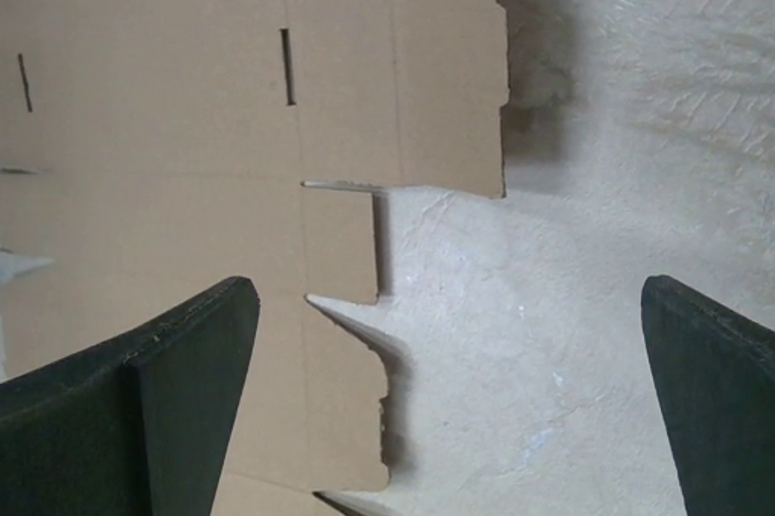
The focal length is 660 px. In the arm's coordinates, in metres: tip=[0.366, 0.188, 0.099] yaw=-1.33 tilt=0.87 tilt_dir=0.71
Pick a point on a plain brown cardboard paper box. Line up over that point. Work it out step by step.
Plain brown cardboard paper box: pixel (201, 66)
Going straight down, the gripper lands at: (568, 233)
Error right in the image ≈ -0.164 m
Error up in the image ≈ 0.062 m
Image right, in the arm's axes = (cos(yaw), sin(yaw)) = (cos(-1.33), sin(-1.33)) = (0.238, -0.971)
Image up, in the arm's axes = (-sin(yaw), cos(yaw)) = (0.971, 0.238)
Move = error right × image right + error up × image up = -0.164 × (0.238, -0.971) + 0.062 × (0.971, 0.238) = (0.021, 0.174) m
New position = tip + move = (0.366, 0.188) + (0.021, 0.174) = (0.387, 0.362) m
Length of the move = √(0.021² + 0.174²) = 0.175 m
Already lined up (within 0.02 m)? 0.175 ≥ 0.02, so no
